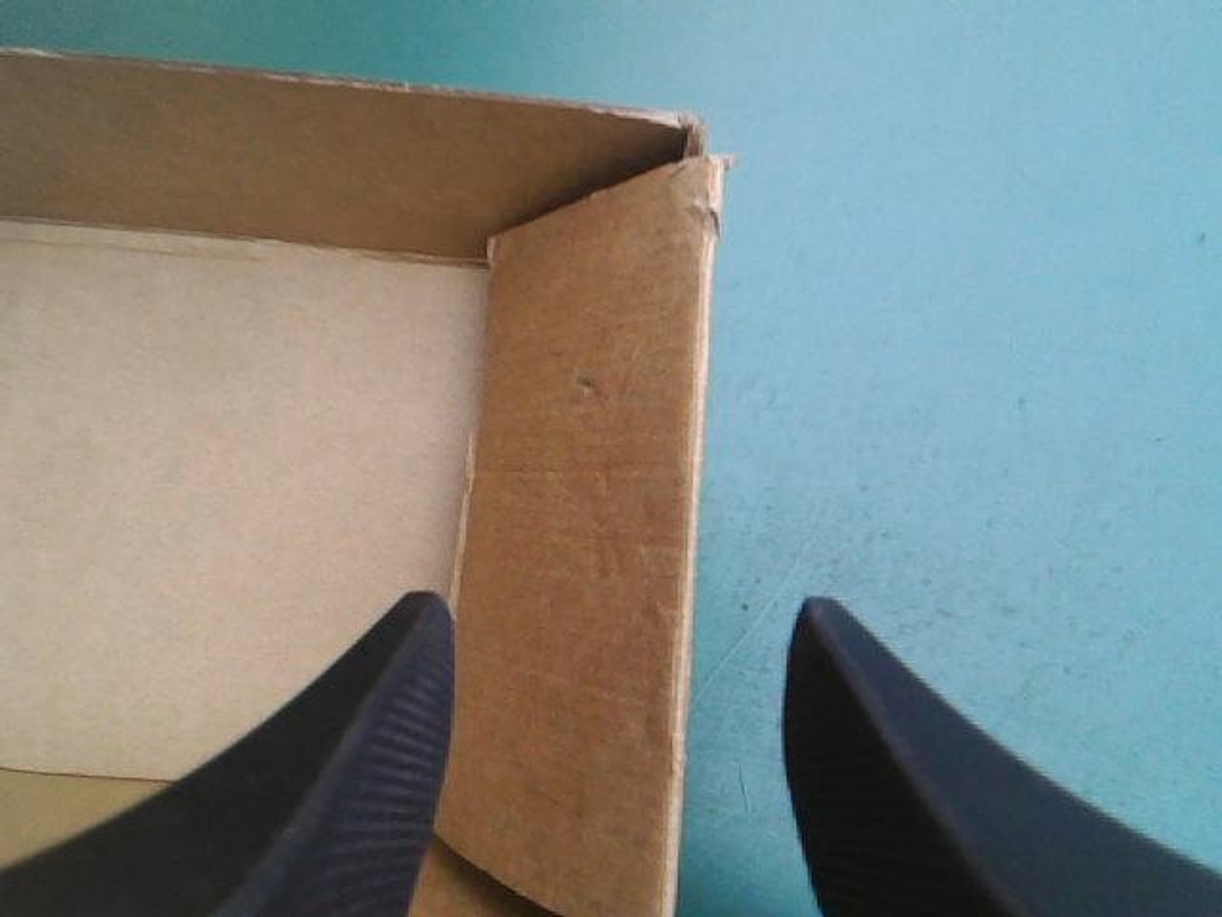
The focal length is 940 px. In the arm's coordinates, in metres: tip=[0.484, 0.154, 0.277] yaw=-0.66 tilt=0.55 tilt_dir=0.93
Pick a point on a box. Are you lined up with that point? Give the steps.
Box: at (350, 344)
Where the gripper would land: (615, 622)
Gap right in the picture ≈ -0.089 m
Gap up in the picture ≈ 0.088 m
Picture right, in the arm's axes = (cos(yaw), sin(yaw)) = (cos(-0.66), sin(-0.66)) = (0.790, -0.613)
Picture up, in the arm's axes = (-sin(yaw), cos(yaw)) = (0.613, 0.790)
Move = gap right × picture right + gap up × picture up = -0.089 × (0.790, -0.613) + 0.088 × (0.613, 0.790) = (-0.016, 0.124) m
Target = tip + move = (0.484, 0.154) + (-0.016, 0.124) = (0.468, 0.278) m
Length of the move = √((-0.016)² + 0.124²) = 0.125 m
Lined up (within 0.02 m)? 0.125 ≥ 0.02, so no
